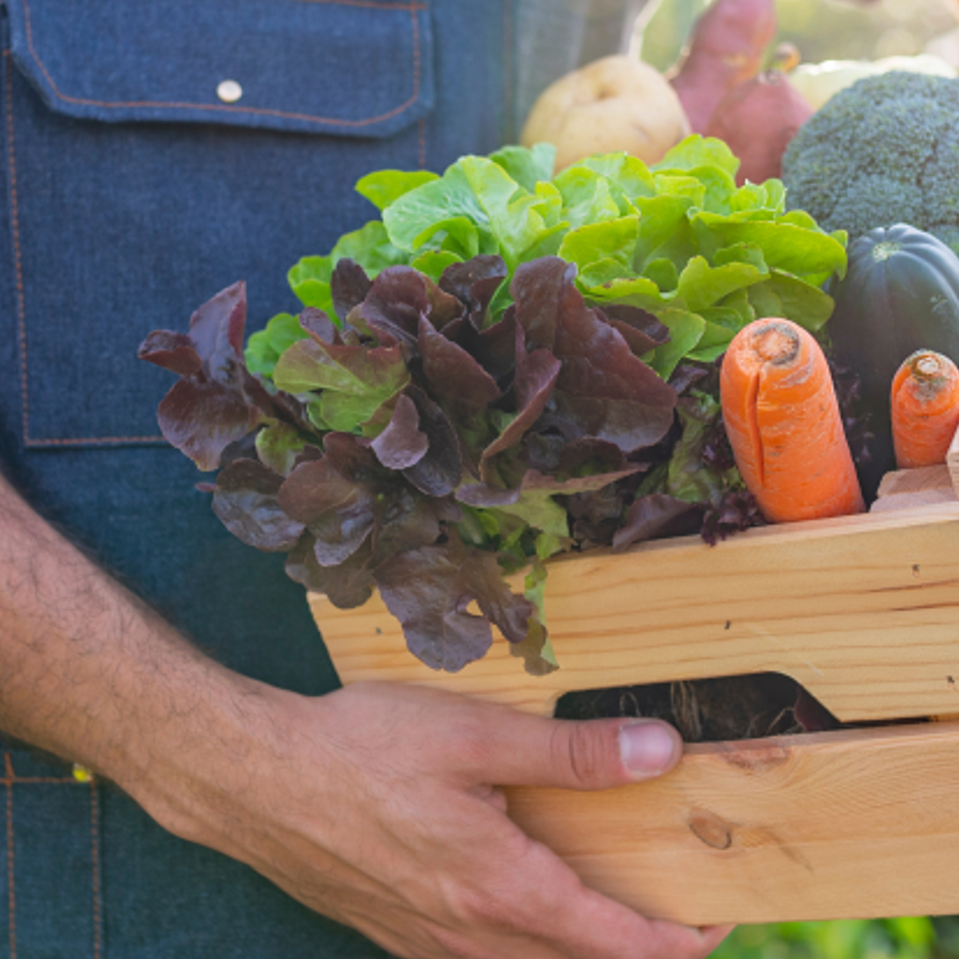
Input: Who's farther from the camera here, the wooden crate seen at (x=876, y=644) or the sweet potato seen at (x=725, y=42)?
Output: sweet potato
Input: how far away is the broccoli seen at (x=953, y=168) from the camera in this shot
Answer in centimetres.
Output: 66.3
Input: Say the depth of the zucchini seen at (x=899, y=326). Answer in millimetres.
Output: 604
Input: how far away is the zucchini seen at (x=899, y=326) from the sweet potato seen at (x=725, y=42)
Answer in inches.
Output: 10.4
